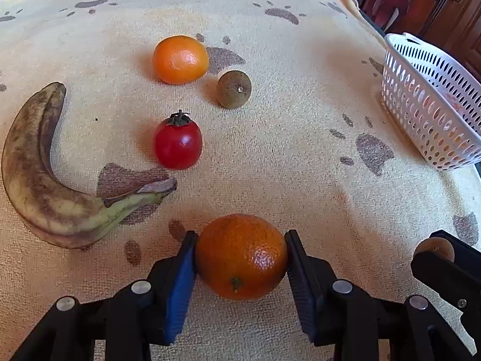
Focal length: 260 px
**The large round orange at (x=240, y=253) is where the white perforated plastic basket at (x=450, y=117) has to end up. Which way does it move, left or right?**
left

**Is the width of the large round orange at (x=240, y=253) small enough for fingers that open to 0.05 m?**
yes

**For the large round orange at (x=240, y=253) to reach the white perforated plastic basket at (x=450, y=117), which vertical direction in the image does it need to move?**
up

**Can you tell whether the large round orange at (x=240, y=253) is farther from the camera or closer to it than the white perforated plastic basket at (x=450, y=117)?**
closer

